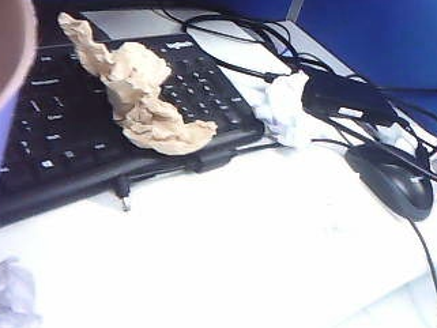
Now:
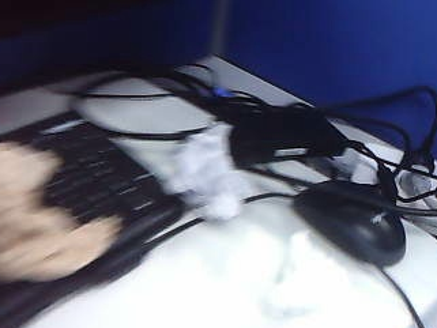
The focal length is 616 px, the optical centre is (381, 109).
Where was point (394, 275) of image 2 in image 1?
[418, 227]
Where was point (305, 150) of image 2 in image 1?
[362, 114]
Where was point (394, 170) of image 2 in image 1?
[430, 151]
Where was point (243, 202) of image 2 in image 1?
[310, 140]
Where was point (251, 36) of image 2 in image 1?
[327, 11]
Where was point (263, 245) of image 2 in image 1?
[319, 177]
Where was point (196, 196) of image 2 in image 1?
[277, 125]
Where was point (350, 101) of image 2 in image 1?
[401, 87]
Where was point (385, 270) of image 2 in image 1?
[413, 222]
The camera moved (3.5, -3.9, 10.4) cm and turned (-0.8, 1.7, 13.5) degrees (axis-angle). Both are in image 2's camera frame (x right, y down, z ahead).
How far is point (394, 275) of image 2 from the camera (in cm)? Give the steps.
In image 1: (418, 227)
Lens distortion: small
Corrected for the turn = (418, 227) rotated by (0.8, -1.7, -13.5) degrees = (425, 208)
Shift in y = 208 - 275 = -67 px
Pixels from centre = 208 - 109 = 99 px
Depth = (focal length · move down - pixels from centre · move ahead) / shift = (616 · (-3.9) - 99 · 10.4) / (-67) = (-2402.4 - 1029.6) / (-67) = -3432 / (-67) = 51.2 cm
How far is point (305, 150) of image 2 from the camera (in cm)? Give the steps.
In image 1: (362, 114)
Lens distortion: small
Corrected for the turn = (362, 114) rotated by (0.8, -1.7, -13.5) degrees = (345, 112)
Shift in x = 345 - 305 = 40 px
Pixels from centre = 345 - 381 = -36 px
Depth = (focal length · move right - pixels from centre · move ahead) / shift = (616 · 3.5 - (-36) · 10.4) / 40 = (2156 - (-374.4)) / 40 = 2530.4 / 40 = 63.3 cm
